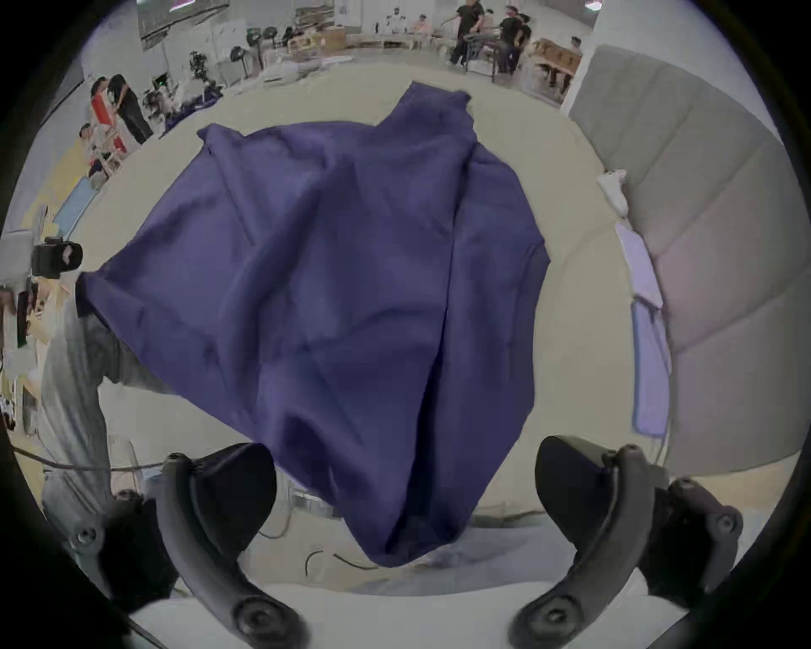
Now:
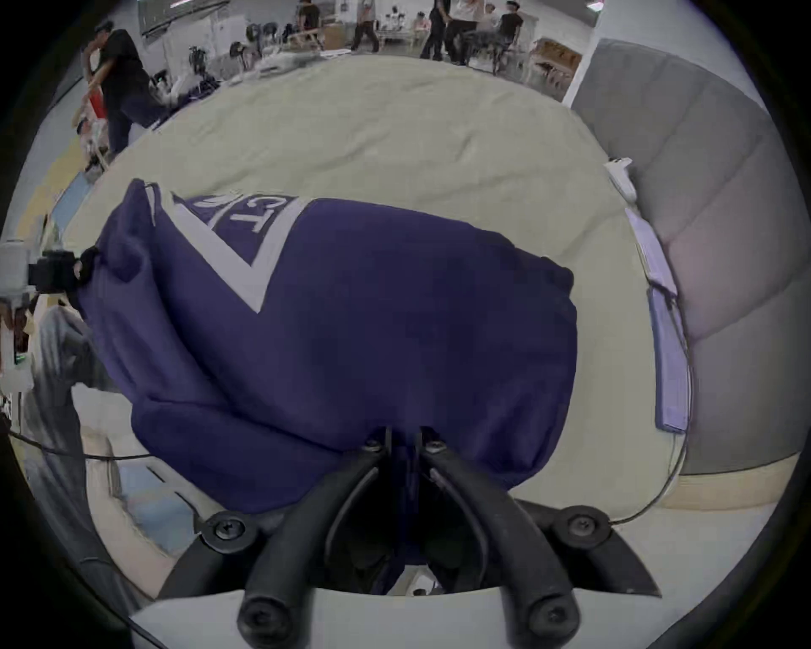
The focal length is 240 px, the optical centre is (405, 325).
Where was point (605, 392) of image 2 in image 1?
[587, 399]
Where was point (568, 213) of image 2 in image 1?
[560, 227]
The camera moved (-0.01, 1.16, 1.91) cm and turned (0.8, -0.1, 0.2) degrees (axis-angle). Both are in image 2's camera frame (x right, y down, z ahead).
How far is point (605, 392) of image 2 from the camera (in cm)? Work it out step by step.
Match in image 1: (587, 399)
Lens distortion: too large to triangulate
Depth: about 13.0 cm
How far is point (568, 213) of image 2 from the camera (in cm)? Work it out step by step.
Match in image 1: (560, 227)
Lens distortion: too large to triangulate
Depth: about 19.2 cm
